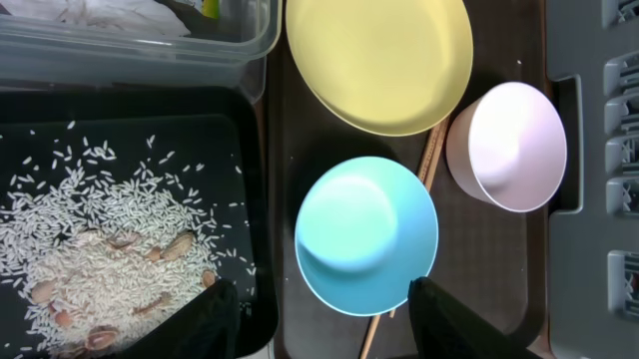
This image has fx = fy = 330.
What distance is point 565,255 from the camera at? about 34.6 cm
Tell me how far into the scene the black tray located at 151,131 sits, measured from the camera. about 24.0 cm
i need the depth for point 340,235 about 28.5 cm
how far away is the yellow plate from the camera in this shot about 30.2 cm
